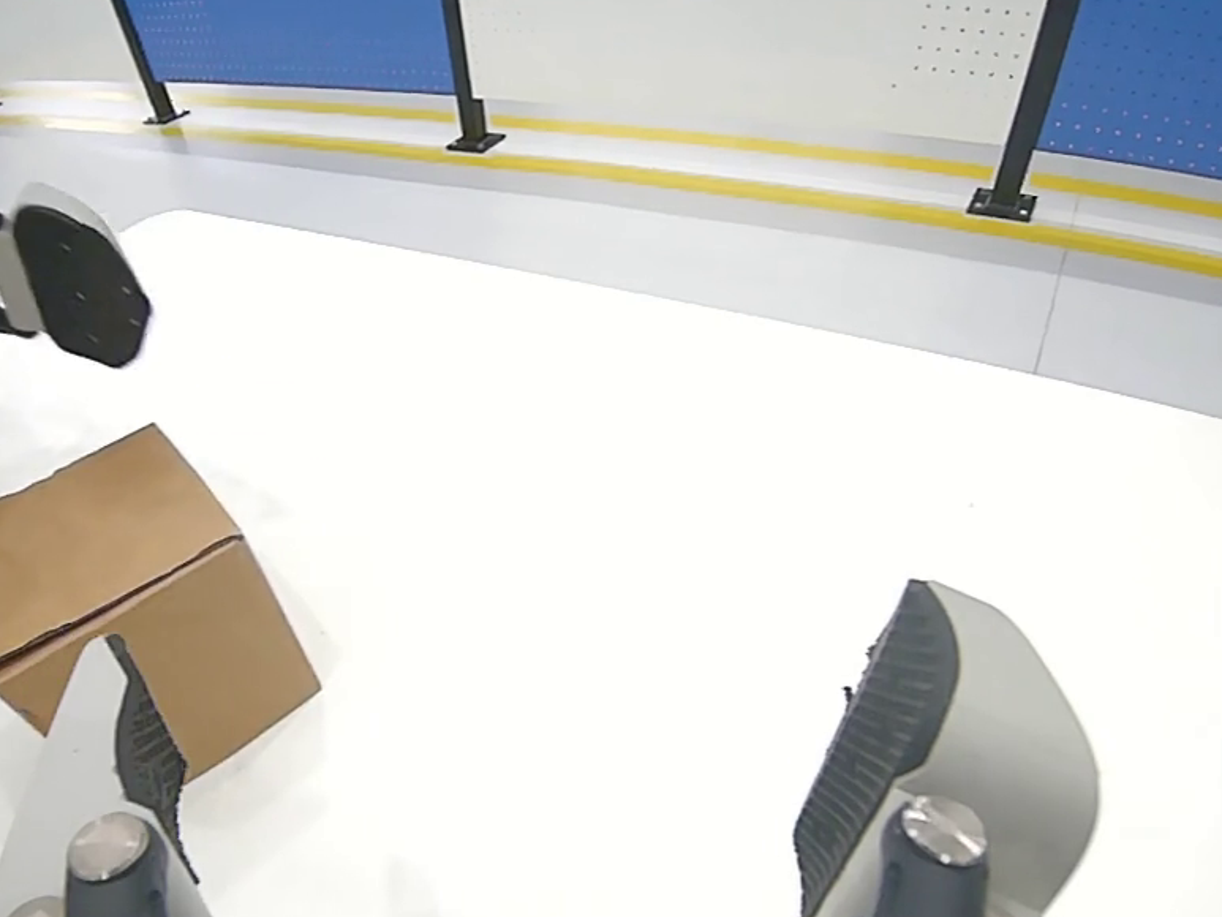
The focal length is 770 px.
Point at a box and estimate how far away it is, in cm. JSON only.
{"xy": [124, 541], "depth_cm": 23.2}
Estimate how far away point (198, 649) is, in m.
0.241
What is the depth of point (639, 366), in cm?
40.8
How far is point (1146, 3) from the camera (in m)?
1.337
